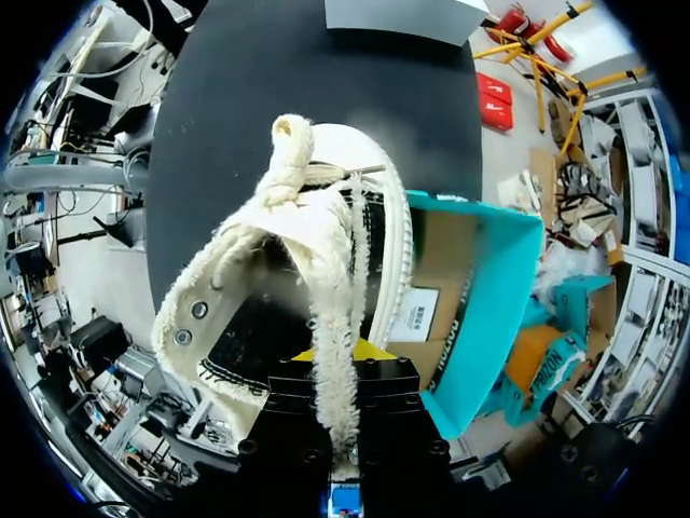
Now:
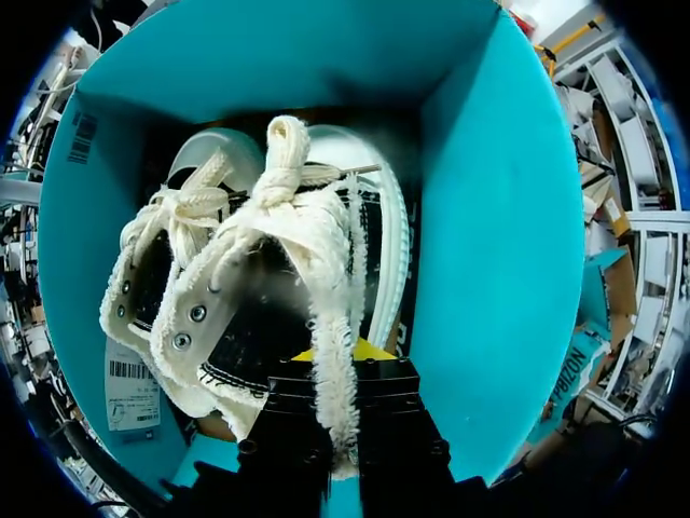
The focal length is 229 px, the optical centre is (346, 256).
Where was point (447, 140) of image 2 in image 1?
[495, 256]
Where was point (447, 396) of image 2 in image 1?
[475, 353]
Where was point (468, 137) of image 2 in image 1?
[503, 263]
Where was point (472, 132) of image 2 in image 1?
[506, 262]
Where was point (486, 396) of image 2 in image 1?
[490, 352]
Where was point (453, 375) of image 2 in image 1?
[479, 344]
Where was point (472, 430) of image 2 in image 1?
[485, 365]
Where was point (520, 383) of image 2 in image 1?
[501, 348]
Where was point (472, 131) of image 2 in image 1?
[506, 262]
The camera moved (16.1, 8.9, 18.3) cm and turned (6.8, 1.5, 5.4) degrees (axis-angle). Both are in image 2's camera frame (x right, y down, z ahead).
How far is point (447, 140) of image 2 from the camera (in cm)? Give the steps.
Match in image 1: (495, 256)
Lens distortion: too large to triangulate
Estimated depth ≈ 12.3 cm
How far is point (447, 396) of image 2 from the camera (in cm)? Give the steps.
Match in image 1: (475, 353)
Lens distortion: too large to triangulate
Estimated depth ≈ 11.4 cm
